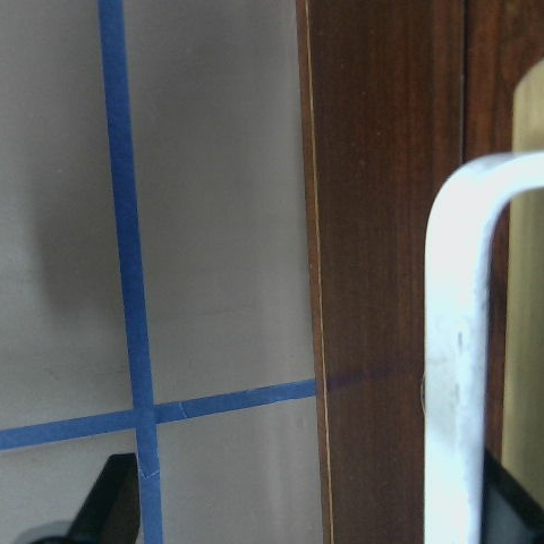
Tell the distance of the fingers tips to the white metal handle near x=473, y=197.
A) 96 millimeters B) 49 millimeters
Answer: A)
